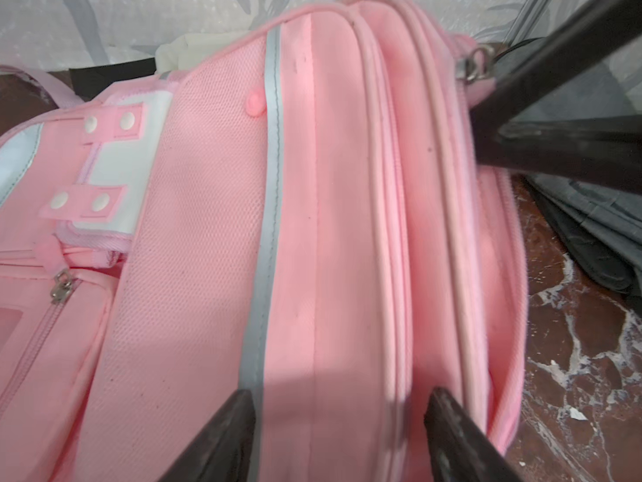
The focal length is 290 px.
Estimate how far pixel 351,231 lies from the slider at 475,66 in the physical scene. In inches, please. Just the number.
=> 2.7
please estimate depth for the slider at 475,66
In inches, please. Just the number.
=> 3.9
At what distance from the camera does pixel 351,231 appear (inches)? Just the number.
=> 4.0
